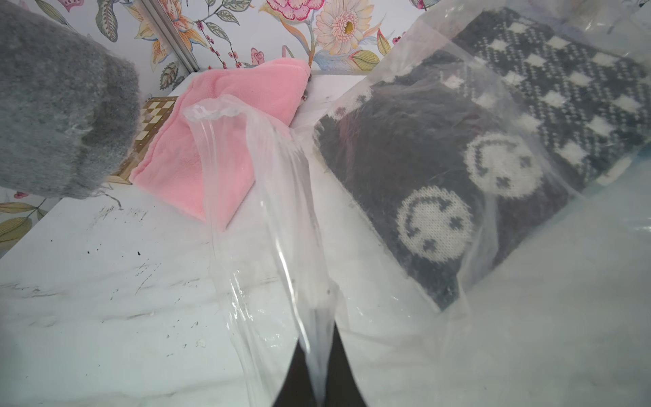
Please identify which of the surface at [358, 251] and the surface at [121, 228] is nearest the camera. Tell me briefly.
The surface at [358, 251], it seems.
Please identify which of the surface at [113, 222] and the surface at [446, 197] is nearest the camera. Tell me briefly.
The surface at [446, 197], it seems.
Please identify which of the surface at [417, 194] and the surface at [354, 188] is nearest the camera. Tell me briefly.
The surface at [417, 194], it seems.
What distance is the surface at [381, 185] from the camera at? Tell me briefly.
Its depth is about 21.0 cm.
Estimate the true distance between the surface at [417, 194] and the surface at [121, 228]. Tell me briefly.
Straight line: 50.1 cm.
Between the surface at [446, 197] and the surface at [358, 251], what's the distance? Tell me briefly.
It comes to 13.2 cm.
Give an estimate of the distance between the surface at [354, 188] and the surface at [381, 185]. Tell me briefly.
~2.9 cm
